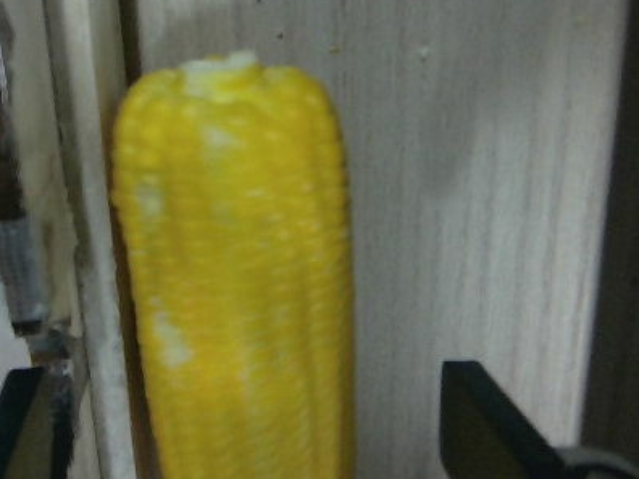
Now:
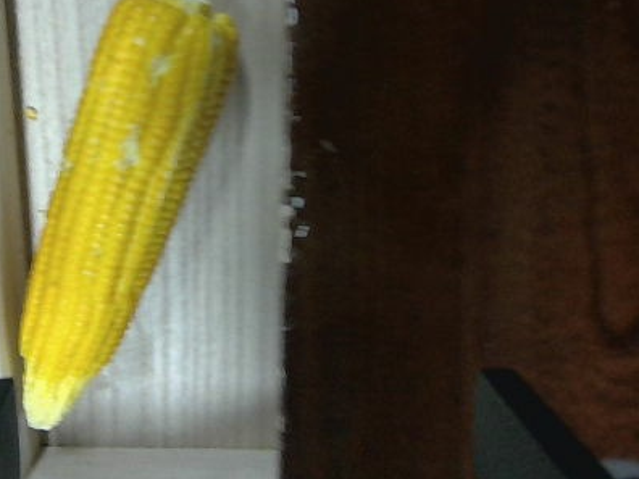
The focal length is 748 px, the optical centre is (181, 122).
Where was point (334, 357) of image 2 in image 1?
out of view
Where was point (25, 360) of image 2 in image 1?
out of view
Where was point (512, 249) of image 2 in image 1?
out of view
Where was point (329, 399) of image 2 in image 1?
out of view
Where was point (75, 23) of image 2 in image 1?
hidden
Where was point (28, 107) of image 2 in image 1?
hidden
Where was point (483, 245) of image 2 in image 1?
out of view
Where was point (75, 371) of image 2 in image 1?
out of view
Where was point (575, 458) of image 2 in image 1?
on the gripper
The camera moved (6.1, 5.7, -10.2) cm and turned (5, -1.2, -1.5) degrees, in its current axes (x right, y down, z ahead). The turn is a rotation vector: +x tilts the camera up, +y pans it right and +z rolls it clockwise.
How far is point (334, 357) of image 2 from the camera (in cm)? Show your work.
In image 1: out of view, so can't triangulate
Depth by eye ≈ 22.7 cm
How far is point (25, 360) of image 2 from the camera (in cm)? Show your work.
In image 1: out of view, so can't triangulate
Depth by eye ≈ 30.5 cm
